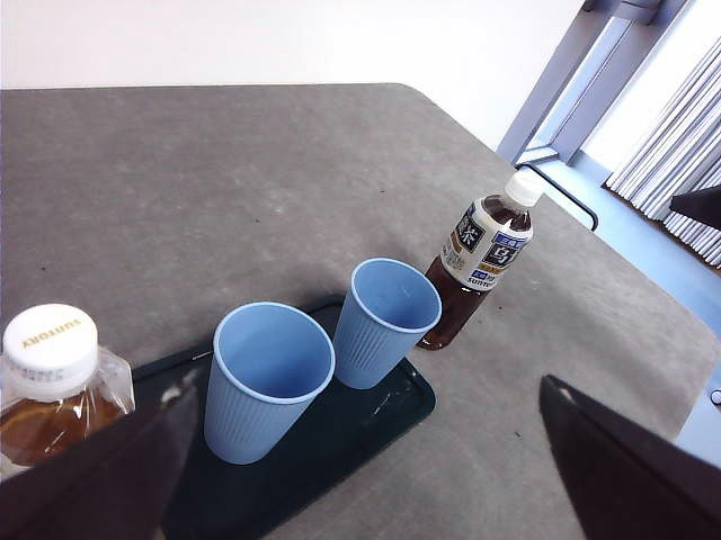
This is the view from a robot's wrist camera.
From the camera's view, to reach the bottle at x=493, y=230, which way must the tray at x=223, y=501 travel horizontally?

Right.

fingertips short of the bottle after moving the gripper 700 millimetres forward? (Y/N)

N.

If someone slid the tray at x=223, y=501 over to the bottle, would it travel up or down in the frame?

Up.

